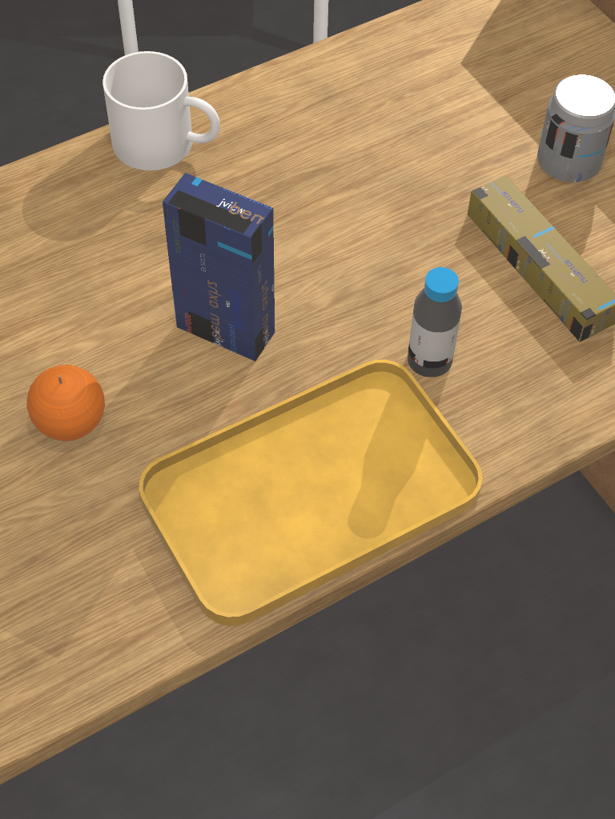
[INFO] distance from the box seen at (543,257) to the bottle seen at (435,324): 0.17 meters
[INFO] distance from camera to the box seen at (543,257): 1.30 meters
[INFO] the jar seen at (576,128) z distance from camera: 1.34 meters
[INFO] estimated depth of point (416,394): 1.25 meters
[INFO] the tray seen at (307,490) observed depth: 1.19 meters
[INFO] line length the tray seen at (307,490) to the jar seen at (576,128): 0.48 meters
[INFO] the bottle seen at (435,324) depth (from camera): 1.20 meters
